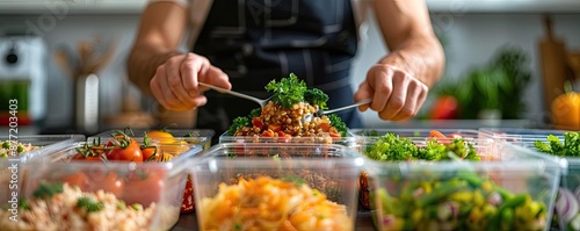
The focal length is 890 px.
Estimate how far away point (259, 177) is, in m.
0.917
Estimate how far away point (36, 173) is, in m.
0.928
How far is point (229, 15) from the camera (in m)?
1.498
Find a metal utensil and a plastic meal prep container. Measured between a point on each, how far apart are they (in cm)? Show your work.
Metal utensil: pixel (237, 94), depth ~ 112.6 cm
Plastic meal prep container: pixel (419, 142), depth ~ 107.0 cm
Difference across the image ~ 23.1 cm
Depth difference = 112.6 - 107.0 = 5.6 cm
Total distance = sqrt(difference across the image**2 + depth difference**2) = sqrt(23.1**2 + 5.6**2) = 23.8 cm
